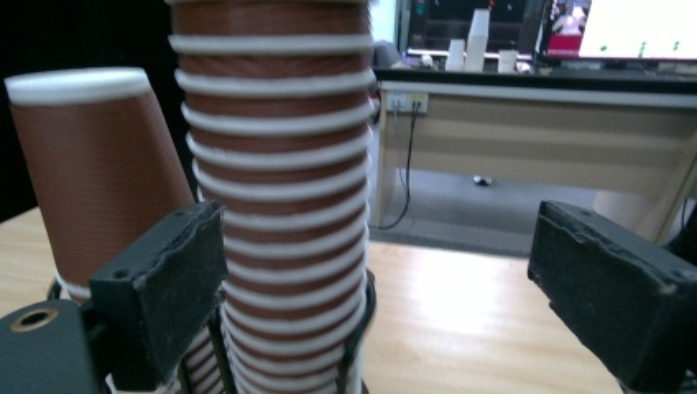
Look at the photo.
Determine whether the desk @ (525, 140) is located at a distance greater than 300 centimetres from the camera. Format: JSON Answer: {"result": false}
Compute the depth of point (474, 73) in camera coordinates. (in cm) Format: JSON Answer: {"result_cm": 138.0}
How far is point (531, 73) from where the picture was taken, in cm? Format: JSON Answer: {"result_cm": 133.5}
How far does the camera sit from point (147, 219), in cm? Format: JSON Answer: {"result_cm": 18.7}
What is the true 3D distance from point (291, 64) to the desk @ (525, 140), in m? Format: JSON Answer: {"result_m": 1.555}
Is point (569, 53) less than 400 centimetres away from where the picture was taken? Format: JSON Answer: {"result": true}
